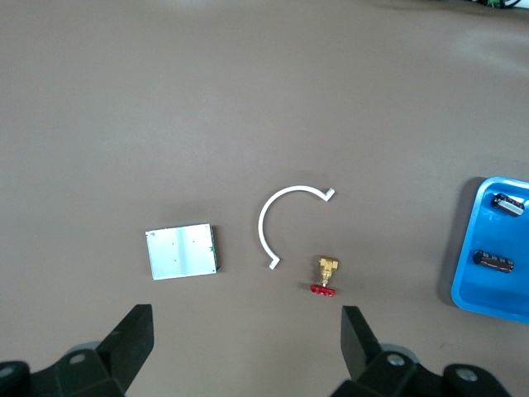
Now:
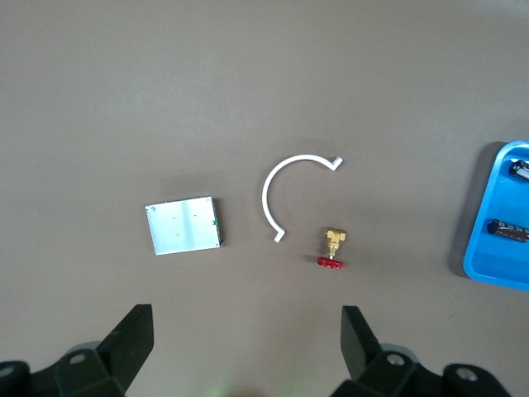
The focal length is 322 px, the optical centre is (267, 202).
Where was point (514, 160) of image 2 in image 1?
[495, 194]
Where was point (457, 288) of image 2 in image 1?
[446, 317]
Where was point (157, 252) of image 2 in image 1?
[154, 277]
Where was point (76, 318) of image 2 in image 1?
[69, 343]
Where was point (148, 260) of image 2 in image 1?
[145, 285]
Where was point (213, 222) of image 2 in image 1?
[211, 249]
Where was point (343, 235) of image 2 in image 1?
[335, 263]
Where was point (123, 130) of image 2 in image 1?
[128, 159]
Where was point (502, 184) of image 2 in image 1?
[485, 216]
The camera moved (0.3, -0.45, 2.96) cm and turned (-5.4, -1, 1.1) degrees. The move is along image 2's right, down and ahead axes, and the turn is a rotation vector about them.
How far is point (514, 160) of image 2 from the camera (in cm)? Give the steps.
In image 1: (495, 194)
Lens distortion: small
Without the rotation = (495, 194) rotated by (5.4, 1, -1.1) degrees = (505, 159)
Shift in x = 505 − 514 = -9 px, too small to triangulate
Depth by eye ≈ 58.4 cm
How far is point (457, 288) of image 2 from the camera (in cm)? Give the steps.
In image 1: (446, 317)
Lens distortion: small
Without the rotation = (446, 317) rotated by (5.4, 1, -1.1) degrees = (450, 281)
Shift in x = 450 − 457 = -7 px, too small to triangulate
Depth by eye ≈ 63.3 cm
